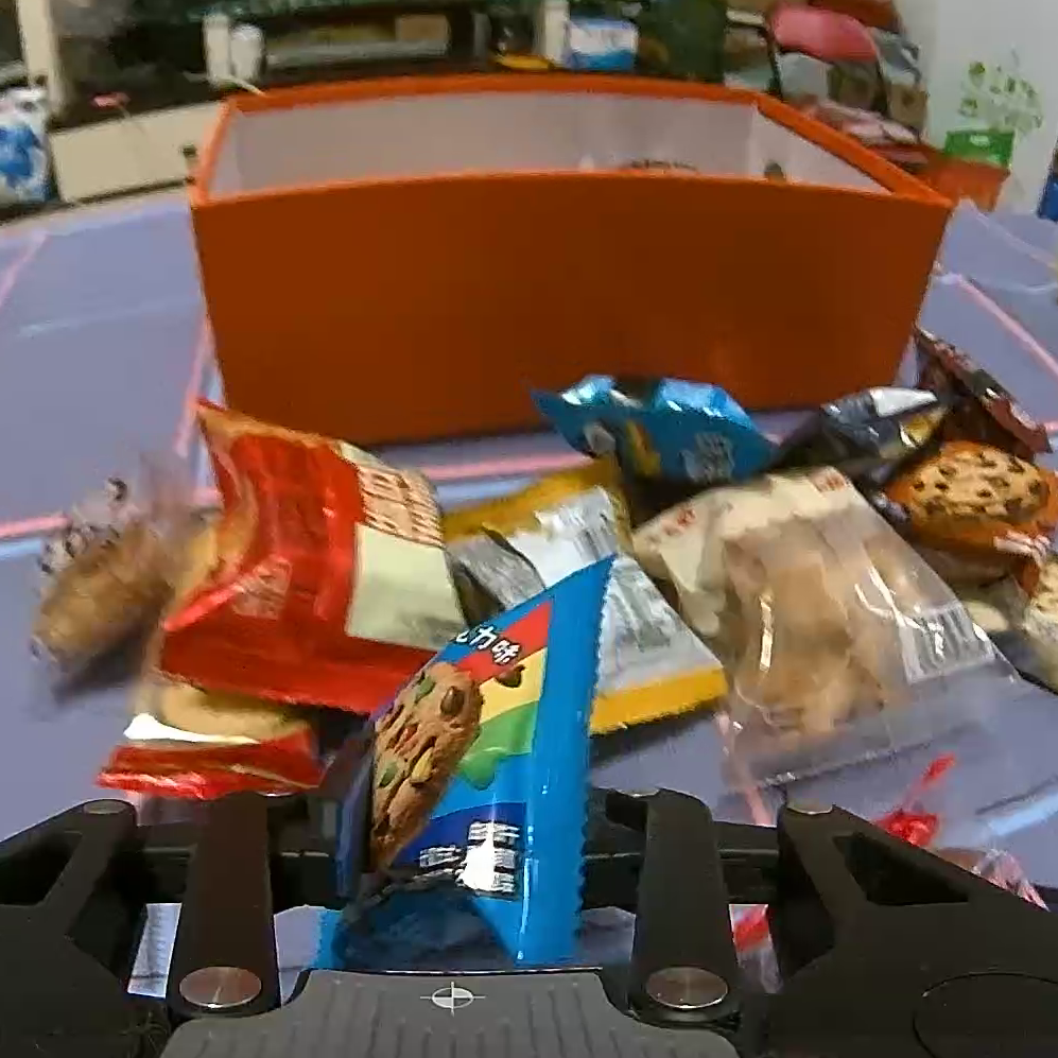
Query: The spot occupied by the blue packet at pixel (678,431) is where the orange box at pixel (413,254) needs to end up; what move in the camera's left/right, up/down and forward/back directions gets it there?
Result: right 8 centimetres / down 6 centimetres / back 1 centimetre
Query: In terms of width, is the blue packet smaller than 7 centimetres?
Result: yes
